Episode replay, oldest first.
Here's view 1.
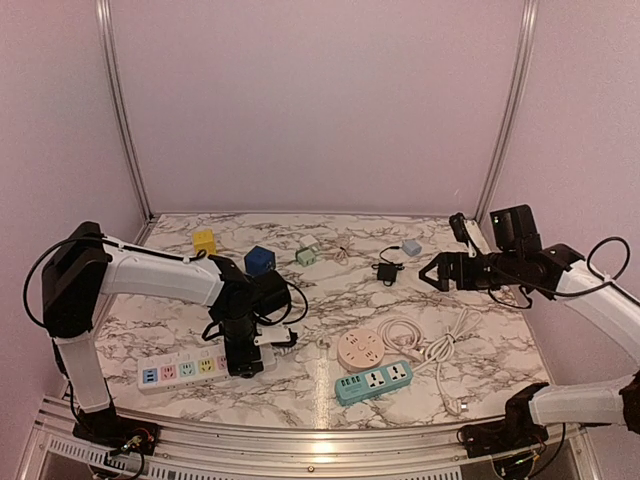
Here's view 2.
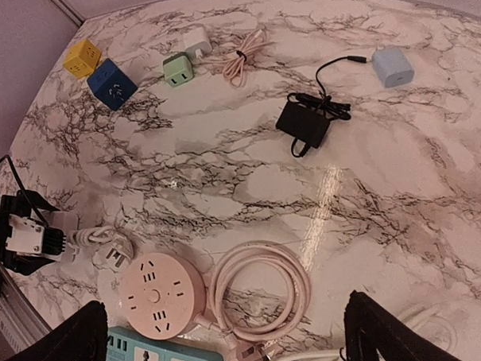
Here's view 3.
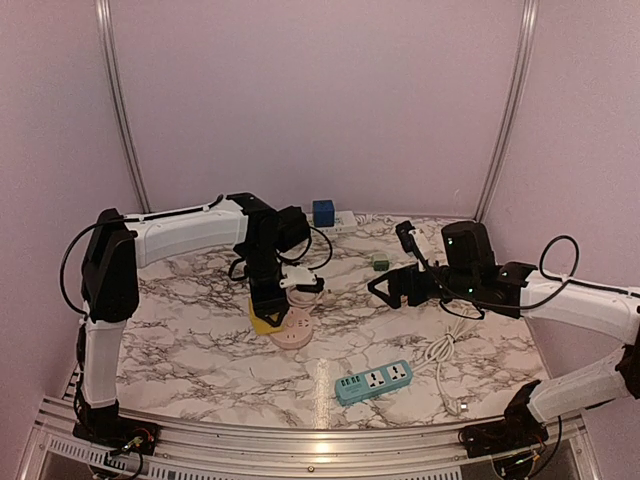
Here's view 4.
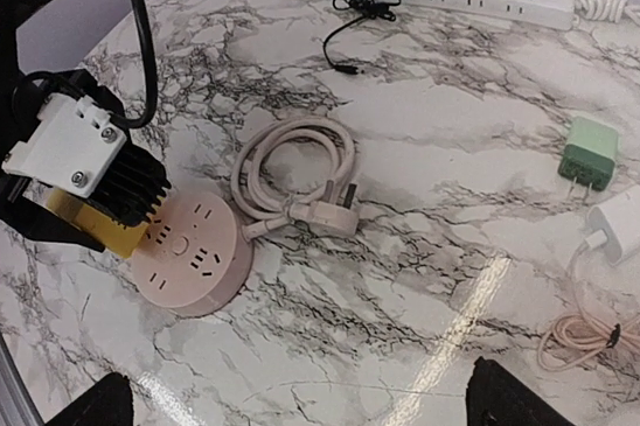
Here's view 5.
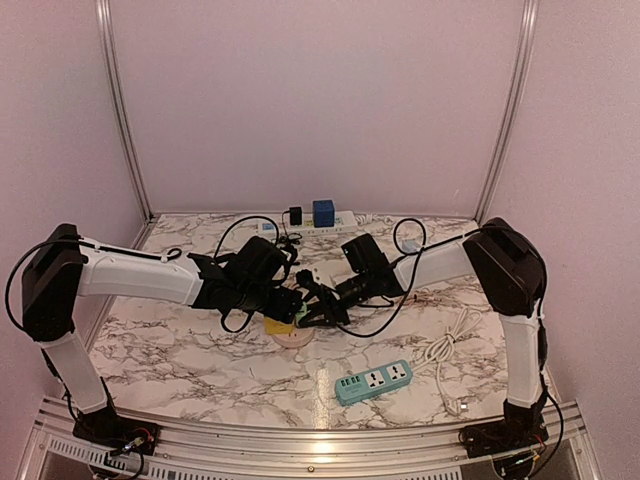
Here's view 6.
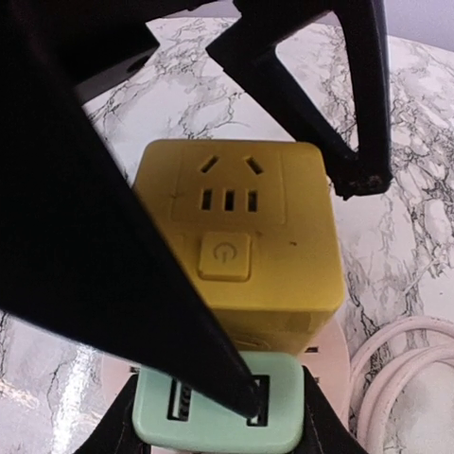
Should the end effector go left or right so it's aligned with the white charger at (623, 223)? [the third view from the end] Right
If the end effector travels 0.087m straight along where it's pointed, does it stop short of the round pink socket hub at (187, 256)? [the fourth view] Yes
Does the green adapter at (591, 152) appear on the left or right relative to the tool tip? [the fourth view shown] Right
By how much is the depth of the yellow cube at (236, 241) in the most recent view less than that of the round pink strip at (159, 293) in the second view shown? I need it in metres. 0.198m
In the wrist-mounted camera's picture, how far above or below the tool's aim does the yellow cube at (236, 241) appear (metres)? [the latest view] 0.049m up
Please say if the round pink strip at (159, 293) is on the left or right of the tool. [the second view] Left
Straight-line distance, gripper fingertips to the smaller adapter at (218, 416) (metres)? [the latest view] 0.031m
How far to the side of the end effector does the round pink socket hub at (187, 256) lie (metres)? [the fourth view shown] 0.079m left
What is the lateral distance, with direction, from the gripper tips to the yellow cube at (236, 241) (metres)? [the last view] 0.007m right
